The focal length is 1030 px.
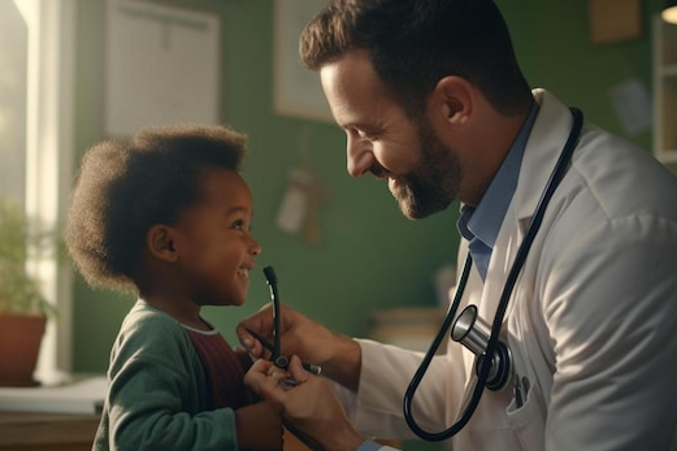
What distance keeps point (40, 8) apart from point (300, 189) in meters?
1.11

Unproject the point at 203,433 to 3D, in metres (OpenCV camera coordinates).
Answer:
(-0.16, 0.24, 1.19)

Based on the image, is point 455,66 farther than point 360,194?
No

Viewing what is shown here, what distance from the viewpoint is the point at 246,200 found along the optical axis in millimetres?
1391

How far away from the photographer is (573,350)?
48.6 inches

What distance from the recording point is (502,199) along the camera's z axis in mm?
1528

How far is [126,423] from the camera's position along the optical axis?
3.90ft

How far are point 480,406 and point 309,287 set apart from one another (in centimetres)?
231

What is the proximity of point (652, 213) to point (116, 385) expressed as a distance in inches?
26.8

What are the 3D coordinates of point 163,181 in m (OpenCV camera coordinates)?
(-0.23, -0.06, 1.35)

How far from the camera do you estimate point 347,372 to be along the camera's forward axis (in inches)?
65.7

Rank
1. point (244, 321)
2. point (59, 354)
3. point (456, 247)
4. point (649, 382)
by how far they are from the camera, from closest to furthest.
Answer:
point (649, 382), point (244, 321), point (59, 354), point (456, 247)

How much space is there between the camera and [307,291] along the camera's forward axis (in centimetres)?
374

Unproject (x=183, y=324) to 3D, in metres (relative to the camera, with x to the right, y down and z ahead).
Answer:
(-0.20, 0.13, 1.35)

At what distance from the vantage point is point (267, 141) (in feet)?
11.9

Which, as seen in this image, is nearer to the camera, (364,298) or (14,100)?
(14,100)

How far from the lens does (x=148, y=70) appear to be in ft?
10.7

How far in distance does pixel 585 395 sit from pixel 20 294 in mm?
1479

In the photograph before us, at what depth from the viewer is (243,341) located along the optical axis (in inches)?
54.4

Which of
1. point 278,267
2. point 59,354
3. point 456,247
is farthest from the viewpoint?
point 456,247

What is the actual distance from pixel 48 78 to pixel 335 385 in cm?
173

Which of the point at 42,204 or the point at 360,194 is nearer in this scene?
the point at 42,204

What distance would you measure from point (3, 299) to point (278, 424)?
1.18 m
